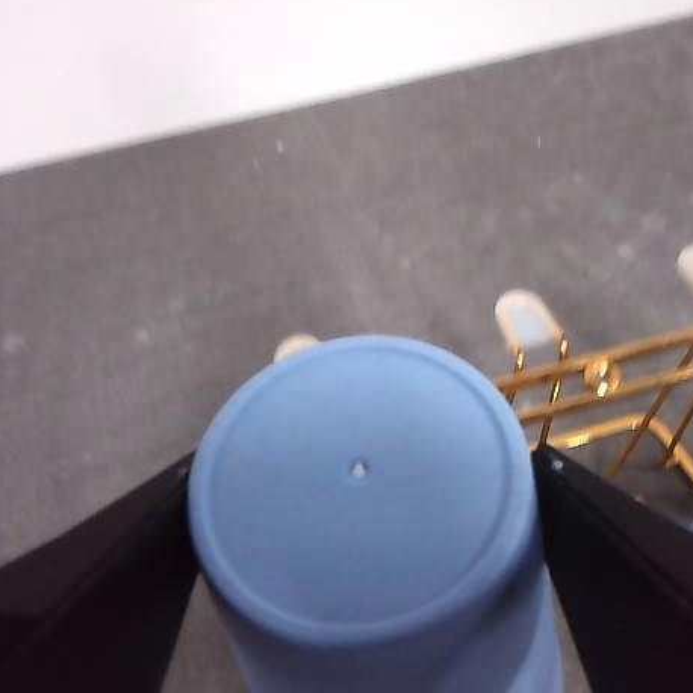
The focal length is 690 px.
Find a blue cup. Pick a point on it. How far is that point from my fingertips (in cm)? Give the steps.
Where the fingertips would meet: at (370, 469), depth ≈ 13.3 cm
Blue cup: at (365, 512), depth ≈ 10.1 cm
Forward = object depth − fingertip depth = 10.1 − 13.3 = -3.2 cm
Right of the fingertips ≈ -0.1 cm
Down from the fingertips ≈ 0.0 cm
Distance = √(forward² + right² + down²) = √((-3.2)² + (-0.1)² + 0.0²) = 3.2 cm
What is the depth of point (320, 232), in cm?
50.9
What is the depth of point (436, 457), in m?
0.11
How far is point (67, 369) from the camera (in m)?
0.43
